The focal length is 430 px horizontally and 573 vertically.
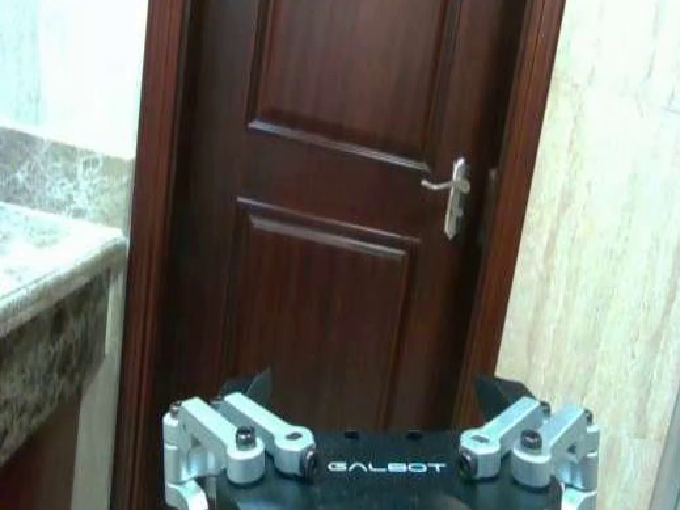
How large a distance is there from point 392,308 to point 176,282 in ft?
1.720

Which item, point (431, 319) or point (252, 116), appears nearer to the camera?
point (252, 116)

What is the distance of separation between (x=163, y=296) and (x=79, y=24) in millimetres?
450

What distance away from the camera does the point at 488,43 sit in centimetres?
100.0

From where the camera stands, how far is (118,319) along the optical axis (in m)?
0.937

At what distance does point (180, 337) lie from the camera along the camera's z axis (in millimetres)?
1053

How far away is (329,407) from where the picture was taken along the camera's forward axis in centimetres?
111.9

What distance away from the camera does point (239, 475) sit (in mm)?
132

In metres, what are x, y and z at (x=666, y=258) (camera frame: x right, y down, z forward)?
(0.796, 0.007, 1.006)

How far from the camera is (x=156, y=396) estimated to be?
3.298ft

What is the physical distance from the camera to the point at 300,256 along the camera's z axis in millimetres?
1042

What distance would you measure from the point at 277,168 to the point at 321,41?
9.59 inches

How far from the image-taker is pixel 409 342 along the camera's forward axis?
1.101m

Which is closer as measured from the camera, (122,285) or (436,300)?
(122,285)

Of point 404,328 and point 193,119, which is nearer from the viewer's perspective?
point 193,119

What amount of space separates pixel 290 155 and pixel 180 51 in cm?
28.4

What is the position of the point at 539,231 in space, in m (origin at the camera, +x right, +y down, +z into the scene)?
(0.466, -0.042, 0.975)

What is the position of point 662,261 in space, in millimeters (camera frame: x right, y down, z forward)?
(787, 12, 1007)

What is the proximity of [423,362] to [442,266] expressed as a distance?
0.197m

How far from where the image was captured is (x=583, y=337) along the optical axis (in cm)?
102.1

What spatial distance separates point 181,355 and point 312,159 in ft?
1.598
